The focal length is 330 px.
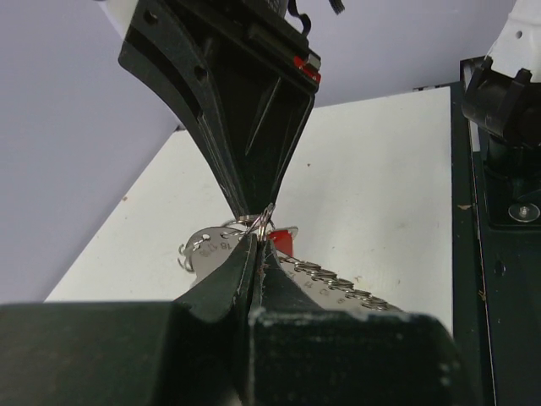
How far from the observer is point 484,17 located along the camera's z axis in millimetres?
571

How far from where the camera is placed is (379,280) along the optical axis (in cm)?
40.8

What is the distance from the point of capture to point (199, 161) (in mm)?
778

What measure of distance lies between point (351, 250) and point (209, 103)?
34.1 cm

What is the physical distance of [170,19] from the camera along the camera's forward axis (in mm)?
149

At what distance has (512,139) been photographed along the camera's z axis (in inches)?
14.10

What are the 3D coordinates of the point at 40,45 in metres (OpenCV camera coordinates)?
(-0.459, -0.324, 0.659)

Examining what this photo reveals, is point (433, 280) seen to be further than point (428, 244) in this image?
No

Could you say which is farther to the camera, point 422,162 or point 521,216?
point 422,162

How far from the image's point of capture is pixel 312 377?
0.097ft

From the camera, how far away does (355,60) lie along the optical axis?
0.694 m

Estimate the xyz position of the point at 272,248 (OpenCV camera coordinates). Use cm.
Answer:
(0.1, 1.6, 12.9)

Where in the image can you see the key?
(281, 241)

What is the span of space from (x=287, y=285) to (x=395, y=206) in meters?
0.421

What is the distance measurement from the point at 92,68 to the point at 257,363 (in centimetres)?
89.5

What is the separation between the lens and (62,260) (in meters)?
0.697

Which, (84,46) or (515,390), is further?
(84,46)

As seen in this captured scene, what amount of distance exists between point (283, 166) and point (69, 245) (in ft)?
2.271
